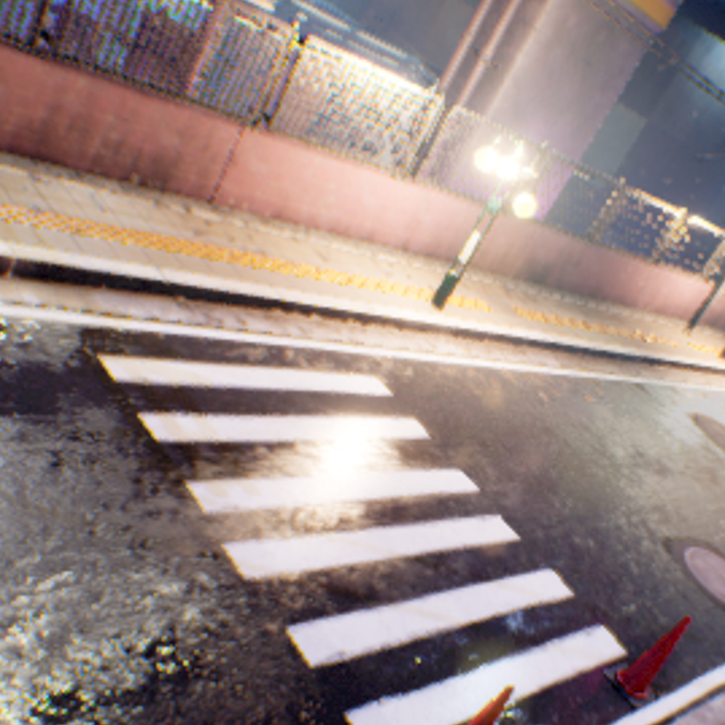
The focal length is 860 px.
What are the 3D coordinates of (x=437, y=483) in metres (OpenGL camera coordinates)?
(0.76, -1.21, -8.27)

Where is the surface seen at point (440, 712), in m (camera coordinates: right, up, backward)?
(0.54, -2.38, -5.59)

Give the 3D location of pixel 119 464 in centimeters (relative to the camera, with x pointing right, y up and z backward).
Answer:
(-167, -77, -640)

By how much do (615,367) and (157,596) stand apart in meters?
10.9

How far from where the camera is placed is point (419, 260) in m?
13.4

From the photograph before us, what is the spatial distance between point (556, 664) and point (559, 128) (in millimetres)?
11779

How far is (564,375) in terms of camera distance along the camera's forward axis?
13.0m

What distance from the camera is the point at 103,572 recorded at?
17.8ft

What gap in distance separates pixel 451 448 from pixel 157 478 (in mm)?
3535

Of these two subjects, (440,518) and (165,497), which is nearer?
(165,497)

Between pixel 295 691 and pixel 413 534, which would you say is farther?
pixel 413 534

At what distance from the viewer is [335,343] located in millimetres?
9928

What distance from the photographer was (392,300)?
37.3 feet

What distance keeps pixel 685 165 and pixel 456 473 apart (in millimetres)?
32415

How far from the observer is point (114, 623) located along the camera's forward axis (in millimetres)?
5117

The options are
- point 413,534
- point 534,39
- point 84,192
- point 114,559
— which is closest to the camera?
point 114,559

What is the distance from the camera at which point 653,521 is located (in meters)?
9.92

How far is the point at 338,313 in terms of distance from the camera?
1033cm

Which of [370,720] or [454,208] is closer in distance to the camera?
[370,720]

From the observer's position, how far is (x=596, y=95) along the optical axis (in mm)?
16091

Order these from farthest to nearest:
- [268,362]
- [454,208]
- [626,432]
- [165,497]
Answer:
[454,208] > [626,432] > [268,362] > [165,497]

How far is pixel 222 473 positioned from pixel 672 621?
4654 mm

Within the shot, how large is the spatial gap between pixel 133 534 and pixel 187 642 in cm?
93
